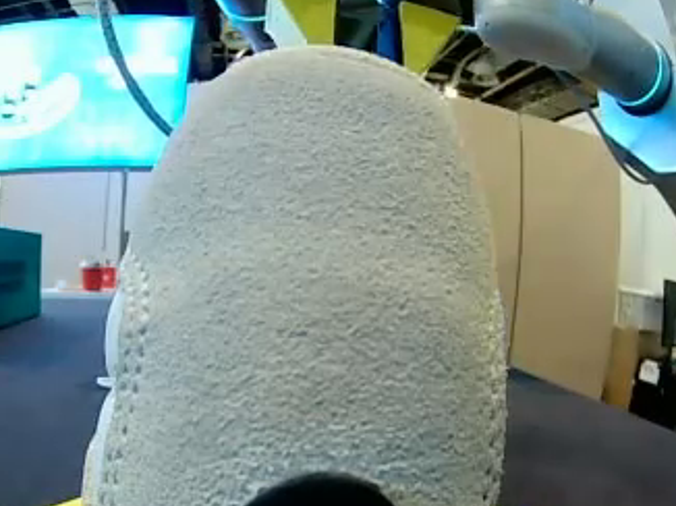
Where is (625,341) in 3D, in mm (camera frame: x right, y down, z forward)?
(1889, 461, 2371)

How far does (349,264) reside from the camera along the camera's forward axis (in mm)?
70

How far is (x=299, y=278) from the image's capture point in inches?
2.67

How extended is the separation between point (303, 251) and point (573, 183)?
2.88m

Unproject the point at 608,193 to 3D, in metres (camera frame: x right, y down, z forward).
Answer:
(1.793, -0.464, 2.496)

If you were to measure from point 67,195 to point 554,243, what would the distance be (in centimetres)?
289.1

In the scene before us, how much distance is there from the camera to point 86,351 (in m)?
0.39

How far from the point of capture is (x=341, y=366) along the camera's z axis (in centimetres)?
6.4

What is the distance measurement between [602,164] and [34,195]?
3.54 meters

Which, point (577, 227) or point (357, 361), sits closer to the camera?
point (357, 361)

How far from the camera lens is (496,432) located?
0.07 meters

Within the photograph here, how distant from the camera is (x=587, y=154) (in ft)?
8.16

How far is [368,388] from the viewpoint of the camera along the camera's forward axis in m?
0.06

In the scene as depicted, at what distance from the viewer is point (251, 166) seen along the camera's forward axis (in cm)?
7.4

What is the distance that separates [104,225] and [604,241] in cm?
306.0

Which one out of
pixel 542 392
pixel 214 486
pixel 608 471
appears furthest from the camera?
pixel 542 392

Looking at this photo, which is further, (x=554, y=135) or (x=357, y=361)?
(x=554, y=135)

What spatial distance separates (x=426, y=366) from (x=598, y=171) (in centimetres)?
302.2

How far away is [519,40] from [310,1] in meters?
0.40

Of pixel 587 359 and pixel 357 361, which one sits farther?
pixel 587 359

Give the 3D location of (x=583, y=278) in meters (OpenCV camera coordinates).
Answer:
(1.569, 0.095, 2.481)

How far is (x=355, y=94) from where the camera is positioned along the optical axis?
0.274 feet

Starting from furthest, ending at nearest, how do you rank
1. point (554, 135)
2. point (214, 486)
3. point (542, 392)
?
point (554, 135) → point (542, 392) → point (214, 486)
